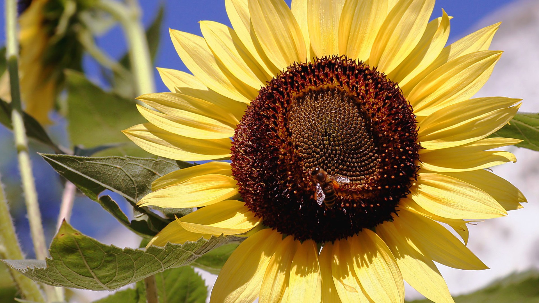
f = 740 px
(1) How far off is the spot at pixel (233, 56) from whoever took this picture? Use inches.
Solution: Its depth is about 10.7 inches.
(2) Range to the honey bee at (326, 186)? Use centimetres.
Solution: Around 25.0 centimetres.
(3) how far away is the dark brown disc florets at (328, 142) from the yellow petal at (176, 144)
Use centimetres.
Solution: I get 5.6 centimetres.
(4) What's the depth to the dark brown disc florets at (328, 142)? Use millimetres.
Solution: About 255 millimetres.
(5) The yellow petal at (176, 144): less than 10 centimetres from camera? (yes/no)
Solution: No.
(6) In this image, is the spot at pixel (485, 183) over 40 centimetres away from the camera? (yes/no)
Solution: No.
